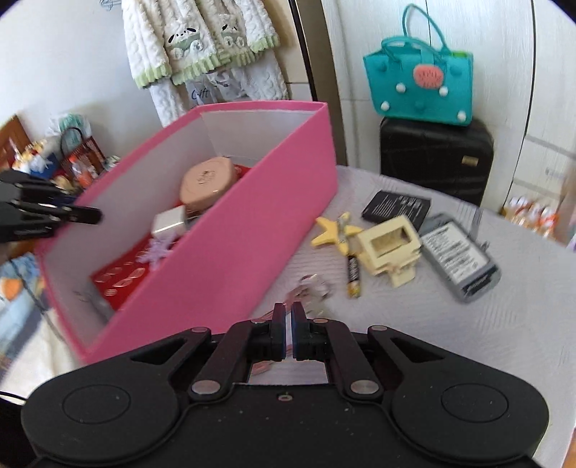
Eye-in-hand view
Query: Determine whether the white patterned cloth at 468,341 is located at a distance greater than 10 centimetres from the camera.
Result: Yes
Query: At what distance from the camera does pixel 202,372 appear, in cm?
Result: Its depth is about 6.2 centimetres.
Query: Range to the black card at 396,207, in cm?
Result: The black card at 396,207 sits about 26.5 centimetres away.
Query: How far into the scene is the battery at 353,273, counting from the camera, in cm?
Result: 23.2 centimetres or so.
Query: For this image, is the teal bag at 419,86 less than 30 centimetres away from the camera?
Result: No
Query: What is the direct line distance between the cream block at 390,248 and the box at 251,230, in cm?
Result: ~12.0 centimetres
